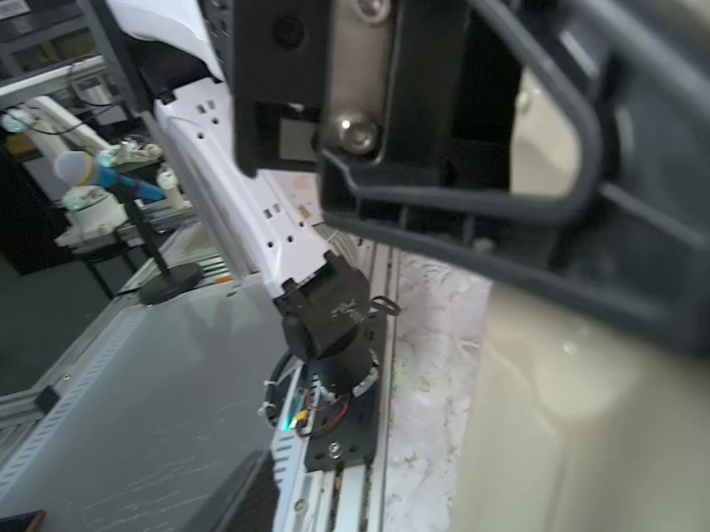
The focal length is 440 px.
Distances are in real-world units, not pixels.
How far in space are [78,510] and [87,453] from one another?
0.260 feet

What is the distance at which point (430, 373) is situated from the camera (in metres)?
0.497

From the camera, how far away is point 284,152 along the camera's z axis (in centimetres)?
10.7

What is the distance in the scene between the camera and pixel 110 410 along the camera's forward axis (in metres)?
0.665

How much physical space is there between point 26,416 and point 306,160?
78.0 centimetres

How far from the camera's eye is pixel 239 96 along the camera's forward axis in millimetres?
95

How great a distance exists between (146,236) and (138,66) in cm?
62.6

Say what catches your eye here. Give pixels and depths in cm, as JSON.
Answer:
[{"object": "remote control", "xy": [594, 443], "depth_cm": 4.4}]

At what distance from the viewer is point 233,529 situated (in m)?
0.083

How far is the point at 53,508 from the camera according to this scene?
1.837 ft

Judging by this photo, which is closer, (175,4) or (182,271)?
(175,4)

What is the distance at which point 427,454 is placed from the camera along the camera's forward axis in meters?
0.423

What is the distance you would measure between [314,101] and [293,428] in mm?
460

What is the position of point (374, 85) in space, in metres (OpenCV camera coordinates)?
(0.004, -0.032, 0.080)

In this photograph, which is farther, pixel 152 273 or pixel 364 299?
pixel 152 273

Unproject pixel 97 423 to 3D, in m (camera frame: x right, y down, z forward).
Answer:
(-0.318, 0.183, 0.651)

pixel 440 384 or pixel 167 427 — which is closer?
pixel 440 384

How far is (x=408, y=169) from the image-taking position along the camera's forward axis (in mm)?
80
